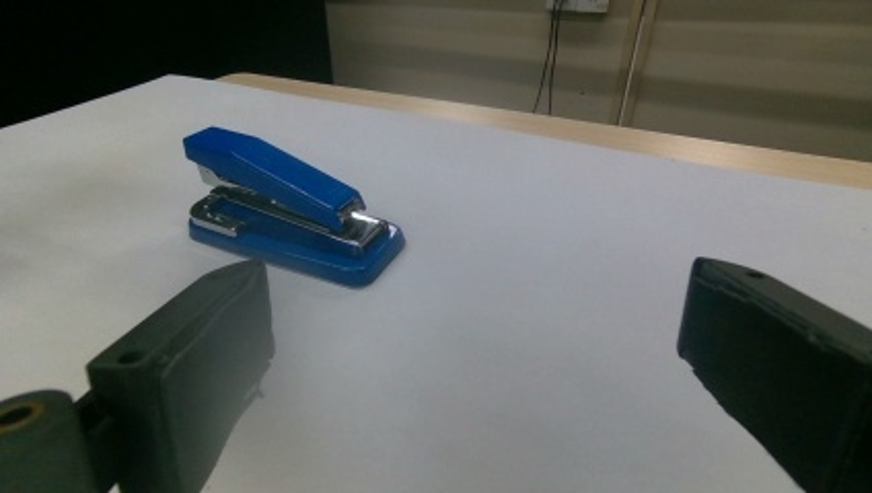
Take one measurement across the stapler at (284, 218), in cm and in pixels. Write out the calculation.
Real size ~ 5.8 cm
Edges: (270, 262), (303, 163)
Apparent size = sqrt((303 - 270)**2 + (262 - 163)**2) = 104 px
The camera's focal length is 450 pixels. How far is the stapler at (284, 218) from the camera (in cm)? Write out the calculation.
Distance from the camera = focal length * real size / apparent size = 450 * 5.8 / 104 = 25.1 cm
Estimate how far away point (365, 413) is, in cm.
17.3
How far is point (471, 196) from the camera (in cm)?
30.0
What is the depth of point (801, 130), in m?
1.225
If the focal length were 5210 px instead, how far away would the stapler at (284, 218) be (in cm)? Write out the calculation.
Distance from the camera = focal length * real size / apparent size = 5210 * 5.8 / 104 = 290.6 cm
